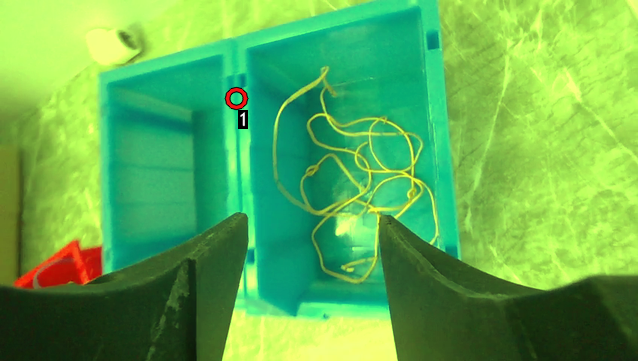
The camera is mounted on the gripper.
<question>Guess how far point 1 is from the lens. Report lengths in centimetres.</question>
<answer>25.3 cm</answer>
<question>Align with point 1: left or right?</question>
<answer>left</answer>
